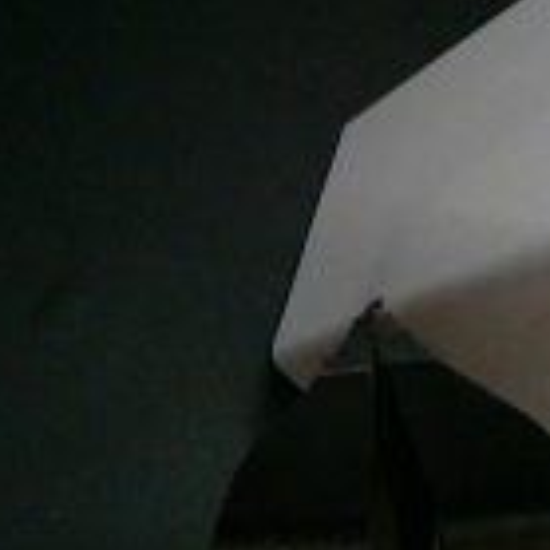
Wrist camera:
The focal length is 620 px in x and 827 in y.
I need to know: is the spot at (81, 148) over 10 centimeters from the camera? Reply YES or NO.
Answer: YES
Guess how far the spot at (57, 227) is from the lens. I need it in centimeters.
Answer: Its depth is about 22.4 centimeters.
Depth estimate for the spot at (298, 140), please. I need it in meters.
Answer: About 0.244 meters.
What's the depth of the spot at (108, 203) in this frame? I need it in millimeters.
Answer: Roughly 228 millimeters.
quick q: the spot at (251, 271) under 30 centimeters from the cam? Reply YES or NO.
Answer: YES
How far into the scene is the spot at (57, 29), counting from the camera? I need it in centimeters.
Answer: The depth is 25.5 centimeters.
